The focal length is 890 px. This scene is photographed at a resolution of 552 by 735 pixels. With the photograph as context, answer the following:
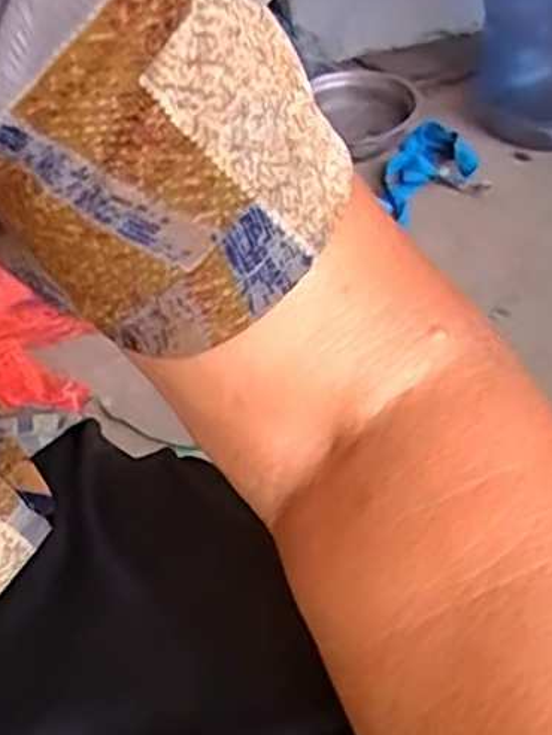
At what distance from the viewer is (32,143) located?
186 mm

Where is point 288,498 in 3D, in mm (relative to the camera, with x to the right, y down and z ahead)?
(3, 34, 227)

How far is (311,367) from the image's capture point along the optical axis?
203 mm

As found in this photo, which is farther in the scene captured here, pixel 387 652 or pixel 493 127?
pixel 493 127

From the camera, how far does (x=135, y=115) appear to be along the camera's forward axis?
0.183 metres

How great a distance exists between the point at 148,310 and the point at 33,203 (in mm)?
34

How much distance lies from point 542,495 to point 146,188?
0.344 feet

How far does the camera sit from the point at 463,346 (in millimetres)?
209

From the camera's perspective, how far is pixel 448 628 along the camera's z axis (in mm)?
176

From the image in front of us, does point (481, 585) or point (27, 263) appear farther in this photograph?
point (27, 263)

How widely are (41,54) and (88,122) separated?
0.016 m

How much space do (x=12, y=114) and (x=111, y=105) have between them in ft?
0.069

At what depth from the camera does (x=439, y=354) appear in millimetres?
206

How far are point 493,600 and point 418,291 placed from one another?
0.077 meters

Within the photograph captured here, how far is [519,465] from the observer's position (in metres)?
0.188

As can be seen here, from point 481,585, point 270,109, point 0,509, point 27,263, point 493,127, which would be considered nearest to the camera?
point 481,585

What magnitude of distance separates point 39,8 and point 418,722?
0.158m

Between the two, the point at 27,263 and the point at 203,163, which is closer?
the point at 203,163

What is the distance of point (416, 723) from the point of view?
173mm

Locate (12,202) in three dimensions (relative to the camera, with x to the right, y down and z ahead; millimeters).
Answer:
(-60, -37, 201)

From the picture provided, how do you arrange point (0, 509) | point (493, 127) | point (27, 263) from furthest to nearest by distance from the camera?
point (493, 127) > point (0, 509) > point (27, 263)

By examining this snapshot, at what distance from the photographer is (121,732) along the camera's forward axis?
0.918ft

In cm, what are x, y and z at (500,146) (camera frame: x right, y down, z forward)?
(30.0, -29.5, 120.8)
